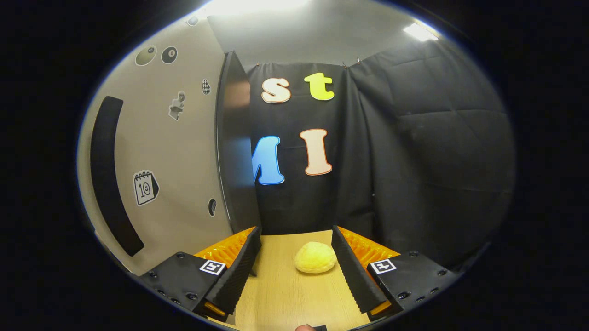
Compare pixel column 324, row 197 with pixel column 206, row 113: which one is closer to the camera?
pixel column 206, row 113
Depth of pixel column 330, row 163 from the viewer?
33.8 in
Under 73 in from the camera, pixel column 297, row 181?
yes
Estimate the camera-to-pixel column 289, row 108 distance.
33.4 in
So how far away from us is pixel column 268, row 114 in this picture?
32.8 in
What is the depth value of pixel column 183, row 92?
6.6 in
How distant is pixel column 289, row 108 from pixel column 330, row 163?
18.3 in
